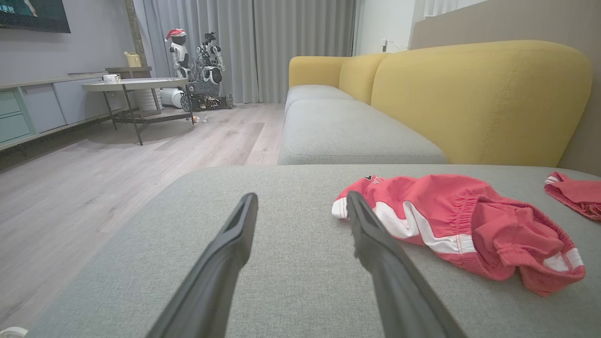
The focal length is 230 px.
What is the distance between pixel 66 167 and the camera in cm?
139.9

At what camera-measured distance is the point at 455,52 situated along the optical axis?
82.9 centimetres

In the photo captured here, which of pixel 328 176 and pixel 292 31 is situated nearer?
pixel 328 176

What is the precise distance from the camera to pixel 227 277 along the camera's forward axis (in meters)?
0.069

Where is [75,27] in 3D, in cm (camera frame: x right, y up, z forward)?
(-216.2, 145.6, 206.2)

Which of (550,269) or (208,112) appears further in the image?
(208,112)

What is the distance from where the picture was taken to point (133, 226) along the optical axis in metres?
0.354

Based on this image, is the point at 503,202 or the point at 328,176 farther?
the point at 328,176

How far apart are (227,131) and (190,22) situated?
7.355ft

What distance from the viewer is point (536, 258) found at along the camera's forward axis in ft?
0.717

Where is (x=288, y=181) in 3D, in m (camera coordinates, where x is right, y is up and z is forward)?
(-0.023, -0.006, 0.455)

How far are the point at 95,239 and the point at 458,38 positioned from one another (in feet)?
6.376

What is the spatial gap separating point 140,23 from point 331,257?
13.074ft

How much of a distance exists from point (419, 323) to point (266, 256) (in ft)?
0.805

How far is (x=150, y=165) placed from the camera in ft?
4.711

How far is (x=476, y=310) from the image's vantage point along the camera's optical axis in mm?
223

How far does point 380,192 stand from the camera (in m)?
0.325

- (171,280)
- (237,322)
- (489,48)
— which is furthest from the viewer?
(489,48)

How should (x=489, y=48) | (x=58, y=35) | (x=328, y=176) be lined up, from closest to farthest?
(x=328, y=176), (x=489, y=48), (x=58, y=35)

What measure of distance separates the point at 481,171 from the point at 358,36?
125.33 inches

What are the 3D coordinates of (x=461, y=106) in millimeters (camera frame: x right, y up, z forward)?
(533, 239, 743)

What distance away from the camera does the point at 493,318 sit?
21.6 centimetres

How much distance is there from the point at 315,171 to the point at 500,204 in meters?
0.319
